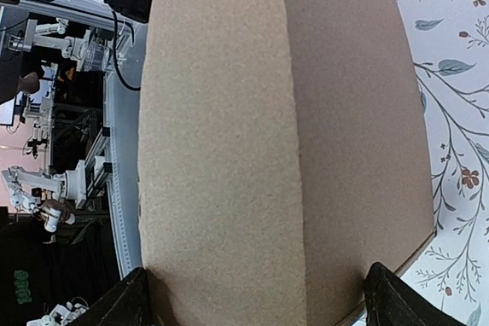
Prompt: how far sideways is the cardboard located at (284,169) from the tool tip
Response: 0.7 cm to the right

